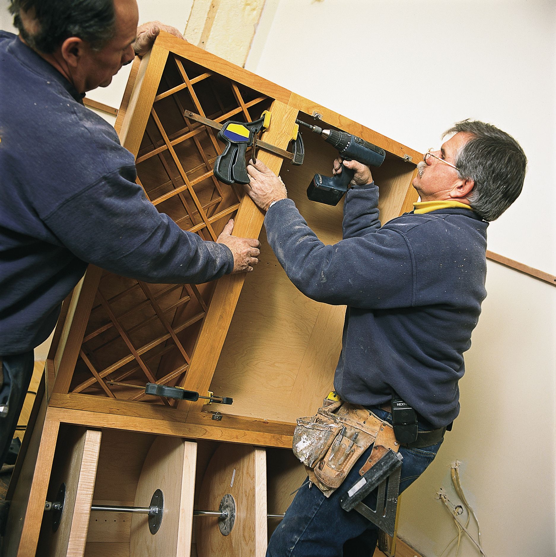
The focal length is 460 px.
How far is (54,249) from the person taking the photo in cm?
110

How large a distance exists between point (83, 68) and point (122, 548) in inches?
70.5

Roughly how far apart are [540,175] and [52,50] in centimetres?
227

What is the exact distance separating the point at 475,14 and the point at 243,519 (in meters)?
2.73

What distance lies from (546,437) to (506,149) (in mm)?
1448

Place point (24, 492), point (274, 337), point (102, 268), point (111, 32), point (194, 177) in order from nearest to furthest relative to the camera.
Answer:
point (111, 32) → point (102, 268) → point (24, 492) → point (194, 177) → point (274, 337)

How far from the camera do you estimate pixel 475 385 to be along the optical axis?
2.29 metres

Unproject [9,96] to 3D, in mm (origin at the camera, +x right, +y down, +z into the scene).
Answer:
(-565, -383, 959)

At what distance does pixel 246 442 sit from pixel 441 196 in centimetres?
111

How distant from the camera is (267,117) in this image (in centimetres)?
154

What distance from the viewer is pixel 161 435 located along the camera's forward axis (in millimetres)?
1804

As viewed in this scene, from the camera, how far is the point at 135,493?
1938 mm

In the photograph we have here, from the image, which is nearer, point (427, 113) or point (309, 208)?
point (309, 208)

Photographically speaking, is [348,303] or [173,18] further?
[173,18]

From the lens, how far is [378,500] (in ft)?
4.24

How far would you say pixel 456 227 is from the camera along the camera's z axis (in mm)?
1321

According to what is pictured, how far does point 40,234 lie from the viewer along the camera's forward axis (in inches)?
39.8

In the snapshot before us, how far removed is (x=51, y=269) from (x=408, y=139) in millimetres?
2080

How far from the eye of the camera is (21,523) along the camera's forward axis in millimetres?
1339

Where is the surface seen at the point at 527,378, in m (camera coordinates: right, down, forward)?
(1.20, 0.48, 2.19)

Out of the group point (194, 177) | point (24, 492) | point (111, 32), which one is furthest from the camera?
point (194, 177)

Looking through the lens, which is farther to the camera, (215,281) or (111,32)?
(215,281)

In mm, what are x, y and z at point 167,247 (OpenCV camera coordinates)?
(-282, -79, 1159)
